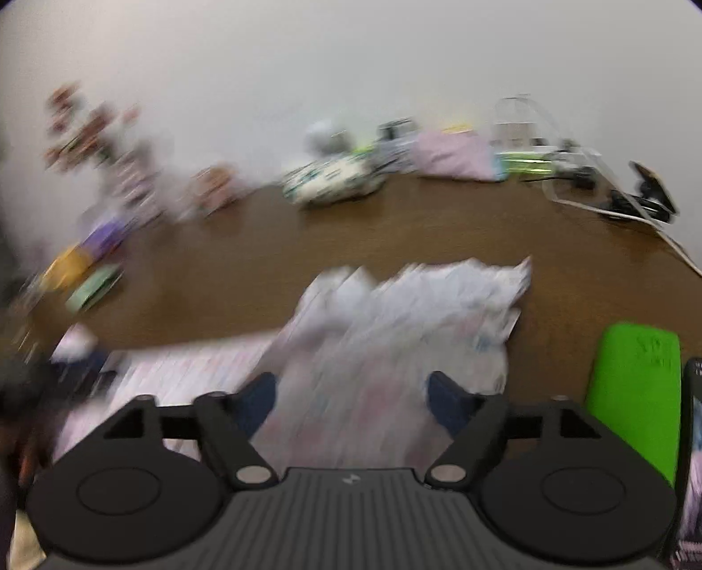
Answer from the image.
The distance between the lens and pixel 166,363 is 28.7 cm.
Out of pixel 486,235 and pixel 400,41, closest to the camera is pixel 486,235.
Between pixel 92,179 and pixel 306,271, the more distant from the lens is pixel 92,179.
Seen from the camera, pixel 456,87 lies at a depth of 56.7 cm.
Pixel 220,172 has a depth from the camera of 74.6 cm.
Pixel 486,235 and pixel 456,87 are 42.1 cm apart.
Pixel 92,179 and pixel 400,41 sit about 139.8 cm from each other.
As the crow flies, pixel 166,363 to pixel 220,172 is 60.0 cm.
